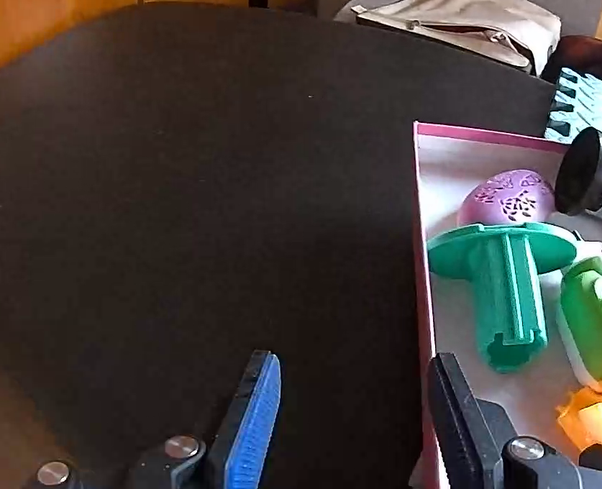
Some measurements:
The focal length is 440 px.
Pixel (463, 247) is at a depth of 19.1 centimetres.
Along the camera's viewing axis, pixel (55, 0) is 59.6 centimetres out.
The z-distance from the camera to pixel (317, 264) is 23.9 centimetres.
